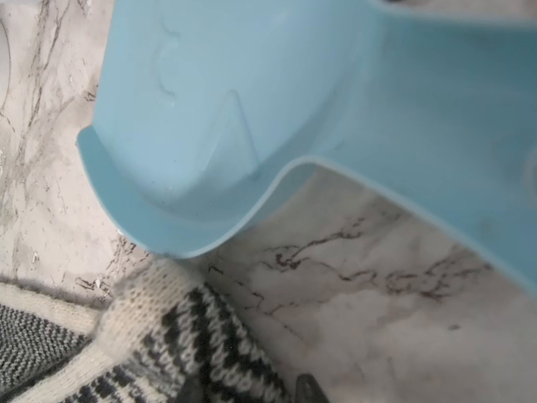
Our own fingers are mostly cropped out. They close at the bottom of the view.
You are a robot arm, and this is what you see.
Query: which direction should the robot hand go, and how much, to face the light blue scoop straight on
I need it in cm.
Result: 0.9 to the right, then 8.2 up
Query: How far is it, along the gripper's heading, from the fingertips to the light blue scoop? I need it in cm. Number only.
Result: 5.1
